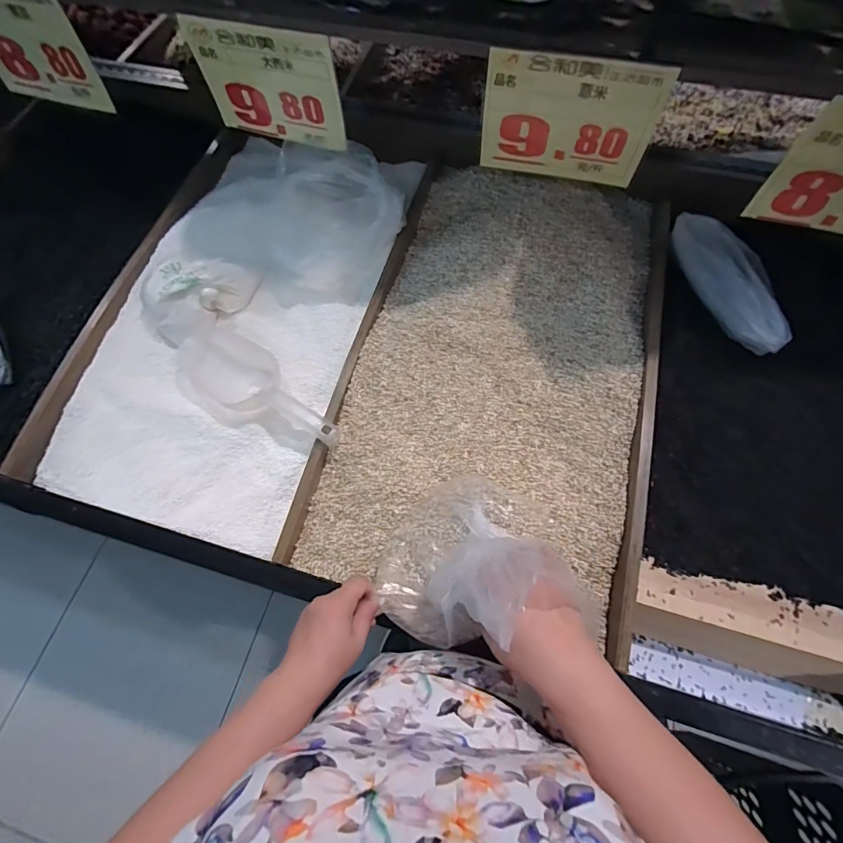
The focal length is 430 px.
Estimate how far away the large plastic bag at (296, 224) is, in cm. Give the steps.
Opposite edges: (185, 222), (404, 222)
True size: about 33.9 cm
Apparent size = 404 - 185 = 219 px
Distance = focal length * true size / apparent size = 430 * 33.9 / 219 = 66.6 cm
